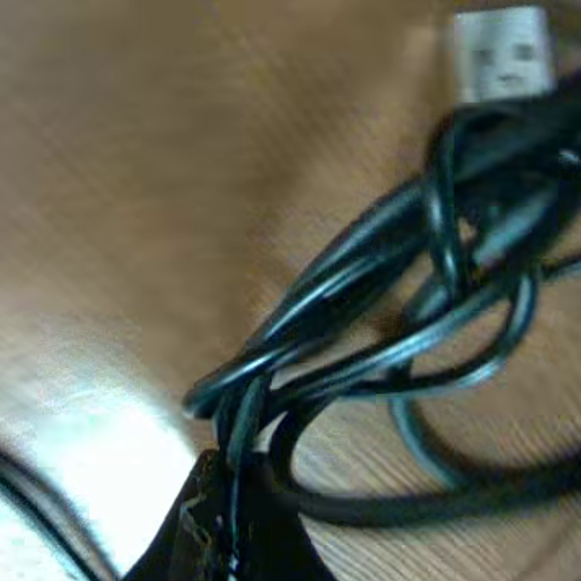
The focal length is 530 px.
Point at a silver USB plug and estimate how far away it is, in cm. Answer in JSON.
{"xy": [503, 51], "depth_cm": 7.6}
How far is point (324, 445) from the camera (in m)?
0.103
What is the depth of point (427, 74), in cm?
7.6
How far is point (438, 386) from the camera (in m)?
0.101
